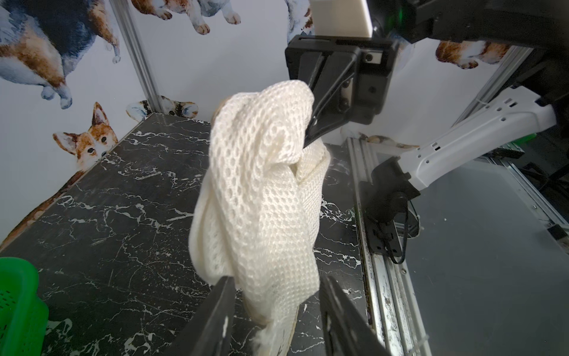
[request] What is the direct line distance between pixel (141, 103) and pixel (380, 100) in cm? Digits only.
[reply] 79.6
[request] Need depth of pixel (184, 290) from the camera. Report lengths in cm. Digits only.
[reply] 36.5
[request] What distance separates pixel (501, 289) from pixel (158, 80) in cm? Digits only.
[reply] 109.0
